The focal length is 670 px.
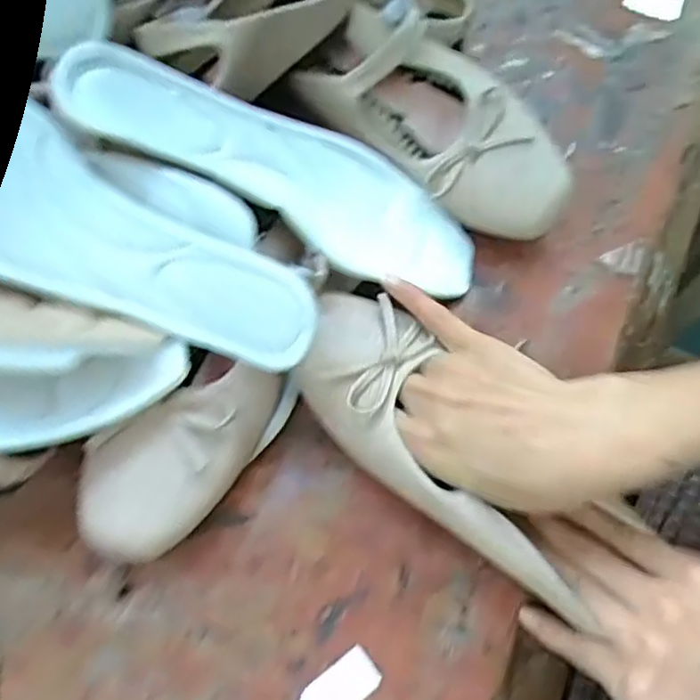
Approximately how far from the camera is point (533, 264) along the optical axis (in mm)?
425

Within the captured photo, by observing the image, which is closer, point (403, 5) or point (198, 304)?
point (198, 304)

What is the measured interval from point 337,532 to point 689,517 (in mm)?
214

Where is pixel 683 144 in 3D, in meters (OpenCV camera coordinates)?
(0.227, -0.140, 0.460)

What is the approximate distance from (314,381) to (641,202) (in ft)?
0.828

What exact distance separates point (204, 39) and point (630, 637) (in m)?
0.354

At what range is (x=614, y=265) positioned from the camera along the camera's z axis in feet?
1.370

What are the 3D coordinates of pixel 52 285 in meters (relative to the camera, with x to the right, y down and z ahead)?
(-0.143, -0.031, 0.324)

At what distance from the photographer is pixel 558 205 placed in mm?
404

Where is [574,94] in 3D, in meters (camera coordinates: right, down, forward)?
(0.159, -0.180, 0.476)

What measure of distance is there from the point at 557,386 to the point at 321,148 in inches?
7.31

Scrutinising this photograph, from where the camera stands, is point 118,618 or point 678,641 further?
point 118,618

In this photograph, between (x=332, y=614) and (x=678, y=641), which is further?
(x=332, y=614)

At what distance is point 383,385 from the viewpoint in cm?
34.1

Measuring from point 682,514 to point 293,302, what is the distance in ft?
0.896

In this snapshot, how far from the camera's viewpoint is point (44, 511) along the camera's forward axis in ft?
1.193

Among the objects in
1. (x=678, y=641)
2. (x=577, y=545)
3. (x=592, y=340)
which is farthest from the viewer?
(x=592, y=340)

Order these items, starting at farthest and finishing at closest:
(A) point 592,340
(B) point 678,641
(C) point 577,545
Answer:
(A) point 592,340
(C) point 577,545
(B) point 678,641

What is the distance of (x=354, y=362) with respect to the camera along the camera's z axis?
0.349m

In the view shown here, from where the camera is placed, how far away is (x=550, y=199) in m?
0.403

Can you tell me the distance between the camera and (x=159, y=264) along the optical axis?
32.5 centimetres

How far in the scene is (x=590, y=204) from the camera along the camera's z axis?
0.437 metres

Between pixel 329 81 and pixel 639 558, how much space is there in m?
0.313
